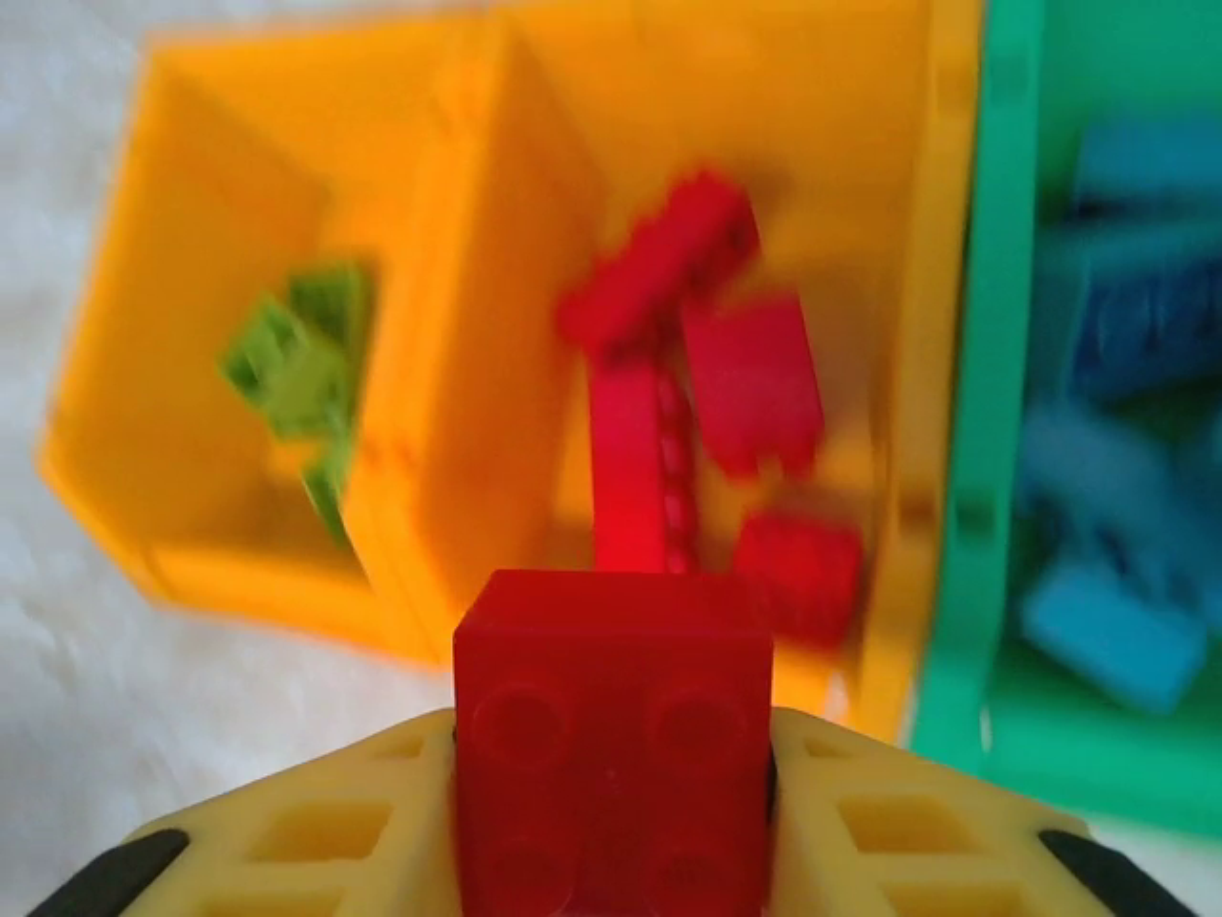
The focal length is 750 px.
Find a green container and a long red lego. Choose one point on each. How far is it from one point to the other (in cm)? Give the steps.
Green container: at (1003, 715), depth ~ 15.8 cm
Long red lego: at (613, 759), depth ~ 7.6 cm
Offset across the image ~ 8.6 cm
Depth offset = 15.8 - 7.6 = 8.2 cm
Distance = sqrt(offset across the image**2 + depth offset**2) = sqrt(8.6**2 + 8.2**2) = 11.9 cm
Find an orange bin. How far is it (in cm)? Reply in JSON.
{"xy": [472, 151], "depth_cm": 18.7}
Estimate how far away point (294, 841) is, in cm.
7.0
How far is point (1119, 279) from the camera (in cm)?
16.1
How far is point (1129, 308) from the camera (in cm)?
16.5
